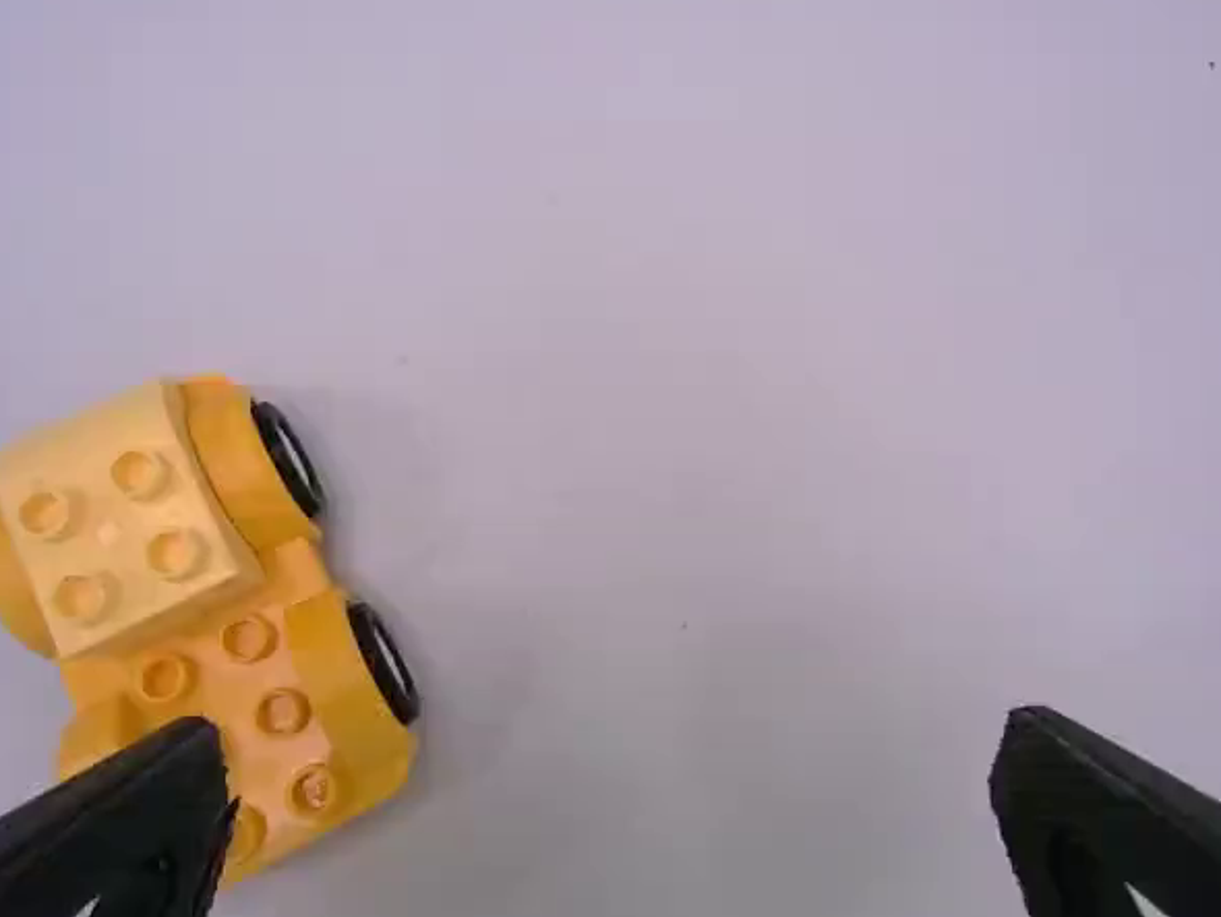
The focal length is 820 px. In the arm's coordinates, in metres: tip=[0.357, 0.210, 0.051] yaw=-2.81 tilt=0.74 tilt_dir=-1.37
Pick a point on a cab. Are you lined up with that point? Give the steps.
Cab: at (116, 520)
Where the gripper would land if lowered straight down: (570, 728)
Gap right in the image: about -0.084 m
Gap up in the image: about 0.038 m
Image right, in the arm's axes = (cos(yaw), sin(yaw)) = (cos(-2.81), sin(-2.81)) = (-0.946, -0.326)
Image up, in the arm's axes = (-sin(yaw), cos(yaw)) = (0.326, -0.946)
Move = gap right * image right + gap up * image up = -0.084 * (-0.946, -0.326) + 0.038 * (0.326, -0.946) = (0.092, -0.009) m
Goal = tip + move = (0.357, 0.210) + (0.092, -0.009) = (0.449, 0.201) m
Distance to move = sqrt(0.092^2 + (-0.009)^2) = 0.092 m
Lined up (within 0.02 m)? 0.092 >= 0.02, so no
